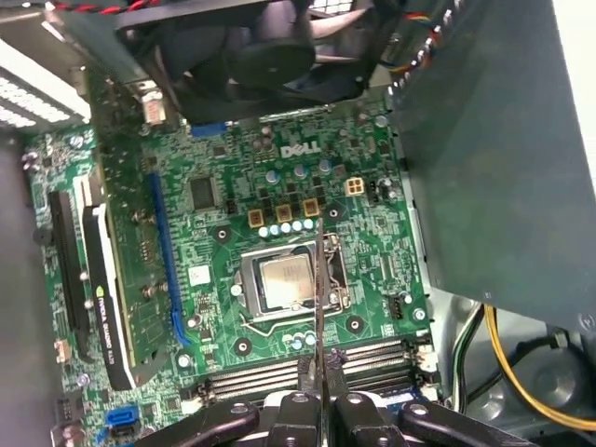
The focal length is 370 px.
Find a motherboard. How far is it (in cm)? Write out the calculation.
Location: (177, 232)
Opposite edges: (43, 264), (410, 223)
Size in the image = √((410 − 43)² + (264 − 223)²) = 369 px
Real size ≈ 24.4 cm
Distance = focal length × real size / size in the image = 370 × 24.4 / 369 = 24.5 cm
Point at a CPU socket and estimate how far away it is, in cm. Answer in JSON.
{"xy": [276, 275], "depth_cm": 23.8}
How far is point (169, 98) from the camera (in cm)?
16.0
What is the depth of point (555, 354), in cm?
25.7
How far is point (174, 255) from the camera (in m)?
0.24
